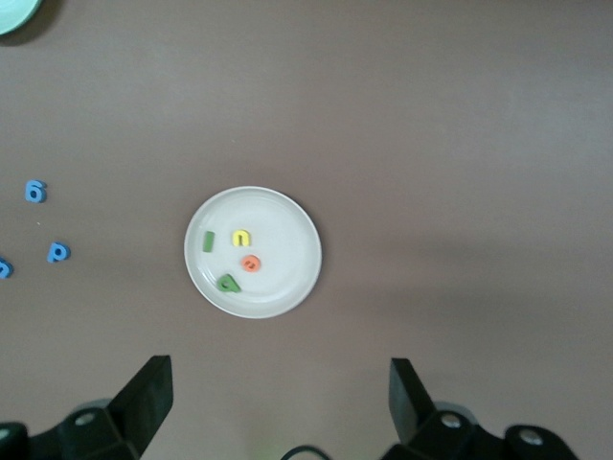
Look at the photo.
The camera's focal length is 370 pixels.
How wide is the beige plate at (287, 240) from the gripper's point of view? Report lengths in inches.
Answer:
Best guess: 7.9 in.
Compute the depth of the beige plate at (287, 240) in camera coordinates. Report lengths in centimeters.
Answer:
Looks like 55.5 cm.
